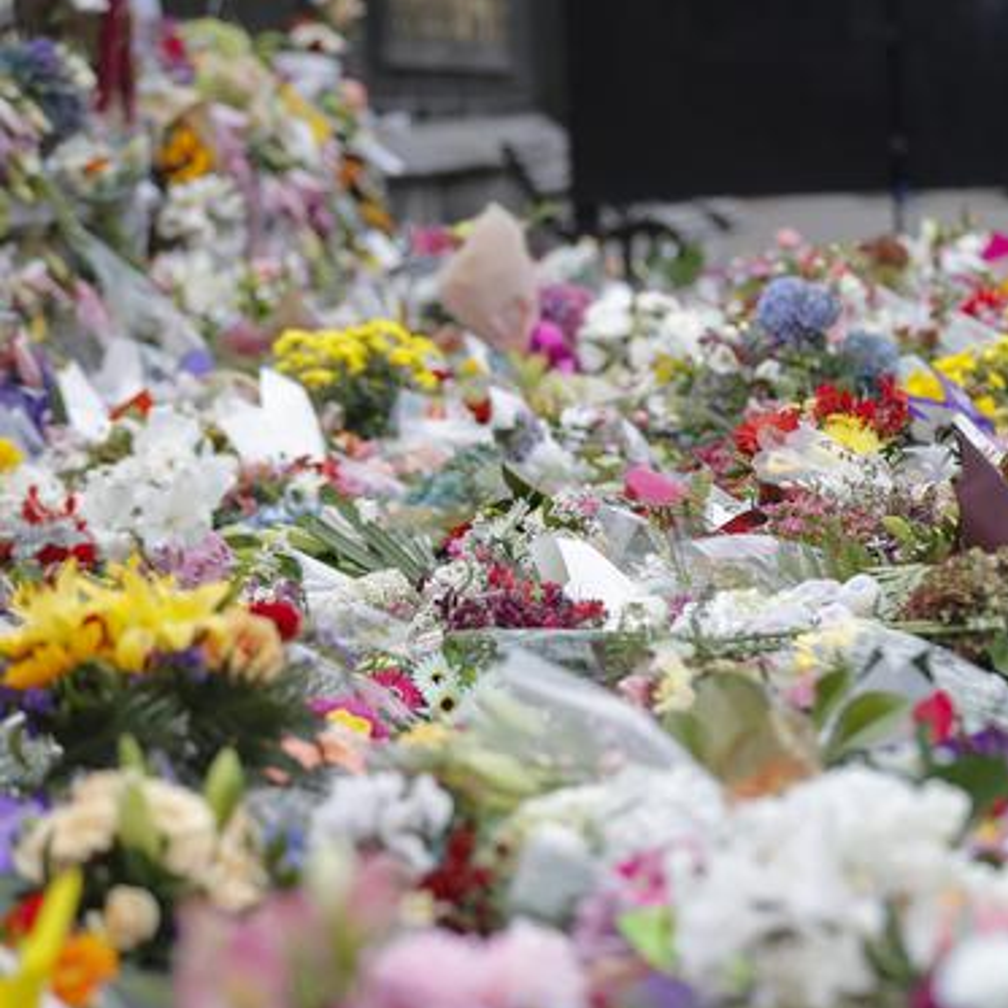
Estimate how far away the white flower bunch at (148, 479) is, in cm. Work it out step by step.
Endpoints: (99, 545), (209, 438)
Real size ~ 29.6 cm
Size in the image = sqrt((209 - 99)**2 + (545 - 438)**2) = 153 px
Focal length ~ 5900 px
Depth = focal length * real size / size in the image = 5900 * 29.6 / 153 = 1141.4 cm
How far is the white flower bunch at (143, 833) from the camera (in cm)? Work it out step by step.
Endpoints: (15, 852), (265, 871)
Real size ~ 24.7 cm
Size in the image = sqrt((265 - 15)**2 + (871 - 852)**2) = 251 px
Depth = focal length * real size / size in the image = 5900 * 24.7 / 251 = 580.6 cm
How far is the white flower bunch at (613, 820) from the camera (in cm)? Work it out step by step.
Endpoints: (512, 842), (722, 789)
Real size ~ 22.1 cm
Size in the image = sqrt((722 - 512)**2 + (842 - 789)**2) = 217 px
Depth = focal length * real size / size in the image = 5900 * 22.1 / 217 = 600.9 cm
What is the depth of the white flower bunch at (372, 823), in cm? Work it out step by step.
Endpoints: (308, 822), (451, 822)
Real size ~ 14.6 cm
Size in the image = 451 - 308 = 143 px
Depth = focal length * real size / size in the image = 5900 * 14.6 / 143 = 602.4 cm
